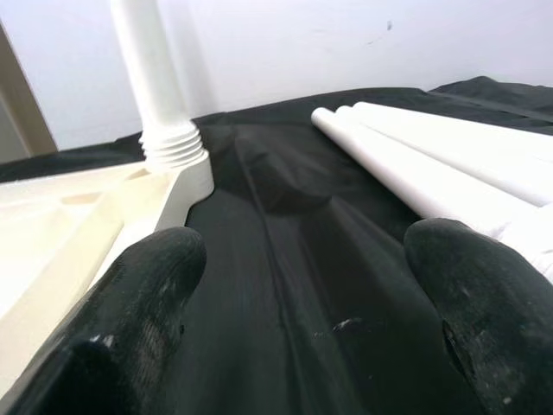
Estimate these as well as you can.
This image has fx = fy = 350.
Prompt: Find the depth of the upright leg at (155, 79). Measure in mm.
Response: 271 mm

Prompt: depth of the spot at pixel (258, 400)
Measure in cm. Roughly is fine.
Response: 13 cm

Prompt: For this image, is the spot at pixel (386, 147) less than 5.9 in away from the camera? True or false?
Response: False

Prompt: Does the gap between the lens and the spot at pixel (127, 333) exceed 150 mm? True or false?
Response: False

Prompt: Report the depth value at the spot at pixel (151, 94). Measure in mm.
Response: 276 mm

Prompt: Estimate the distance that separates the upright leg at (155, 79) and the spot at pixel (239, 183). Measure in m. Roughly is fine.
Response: 0.12 m

